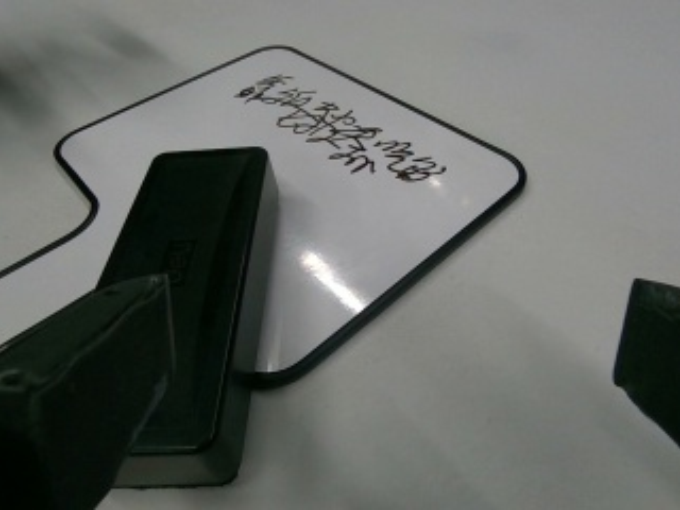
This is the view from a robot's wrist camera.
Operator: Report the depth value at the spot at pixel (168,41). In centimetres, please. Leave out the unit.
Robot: 34.0
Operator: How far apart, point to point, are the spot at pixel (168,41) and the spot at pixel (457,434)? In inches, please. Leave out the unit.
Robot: 13.1
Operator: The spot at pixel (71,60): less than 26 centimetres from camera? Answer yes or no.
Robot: no
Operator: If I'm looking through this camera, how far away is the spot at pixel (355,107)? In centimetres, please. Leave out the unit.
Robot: 25.9
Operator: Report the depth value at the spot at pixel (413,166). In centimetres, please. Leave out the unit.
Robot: 22.2
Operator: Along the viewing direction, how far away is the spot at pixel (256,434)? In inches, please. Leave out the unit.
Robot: 5.7
